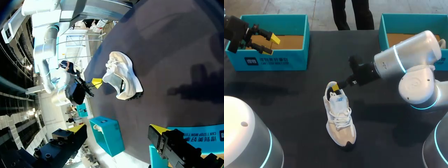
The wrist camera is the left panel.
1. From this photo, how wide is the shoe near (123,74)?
roughly 14.6 cm
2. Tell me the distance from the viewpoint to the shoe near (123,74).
roughly 37.4 cm
